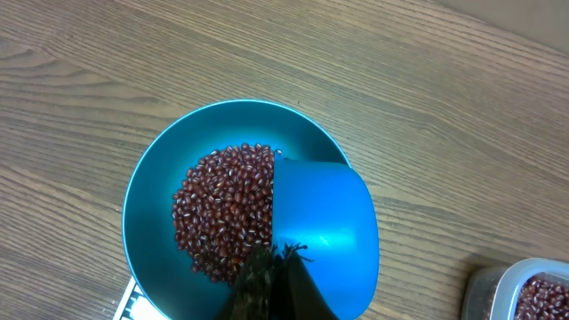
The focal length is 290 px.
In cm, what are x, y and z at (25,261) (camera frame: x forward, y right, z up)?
(27.4, -24.6, -9.9)

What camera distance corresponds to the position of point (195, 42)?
1.085 feet

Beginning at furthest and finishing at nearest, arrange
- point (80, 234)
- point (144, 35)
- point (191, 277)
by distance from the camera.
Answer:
point (144, 35), point (80, 234), point (191, 277)

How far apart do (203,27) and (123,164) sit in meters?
0.179

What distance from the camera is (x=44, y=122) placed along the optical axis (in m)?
0.299

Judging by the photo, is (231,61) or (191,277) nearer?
(191,277)

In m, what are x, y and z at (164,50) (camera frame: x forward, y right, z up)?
(0.325, -0.133, 0.123)

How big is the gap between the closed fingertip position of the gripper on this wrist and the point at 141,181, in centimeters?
15.1

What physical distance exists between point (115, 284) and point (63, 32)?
0.913 feet

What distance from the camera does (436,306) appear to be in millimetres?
300

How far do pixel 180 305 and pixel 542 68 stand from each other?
48.8 centimetres

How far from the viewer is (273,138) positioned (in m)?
0.258

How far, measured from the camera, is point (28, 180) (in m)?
0.287

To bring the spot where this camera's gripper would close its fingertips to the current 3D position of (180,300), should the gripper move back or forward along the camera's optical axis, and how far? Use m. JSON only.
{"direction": "forward", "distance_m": 0.111}

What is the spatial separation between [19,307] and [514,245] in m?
0.508

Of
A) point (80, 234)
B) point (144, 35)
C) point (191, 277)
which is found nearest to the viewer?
point (191, 277)

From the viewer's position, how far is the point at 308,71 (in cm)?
33.6

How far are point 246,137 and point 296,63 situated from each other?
12.9 cm

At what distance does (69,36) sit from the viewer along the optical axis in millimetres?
319

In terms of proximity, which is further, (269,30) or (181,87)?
(269,30)

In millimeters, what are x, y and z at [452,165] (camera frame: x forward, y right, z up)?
(330, 196, -8)

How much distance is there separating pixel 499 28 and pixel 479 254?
0.940 feet

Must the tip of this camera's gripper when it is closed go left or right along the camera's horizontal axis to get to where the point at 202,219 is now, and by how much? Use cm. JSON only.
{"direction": "left", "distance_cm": 6.6}

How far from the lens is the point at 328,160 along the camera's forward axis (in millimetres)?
229

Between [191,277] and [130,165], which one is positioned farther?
[130,165]

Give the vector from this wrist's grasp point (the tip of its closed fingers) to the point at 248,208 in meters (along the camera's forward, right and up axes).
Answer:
(0.146, -0.028, -0.007)

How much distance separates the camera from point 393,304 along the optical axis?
0.972ft
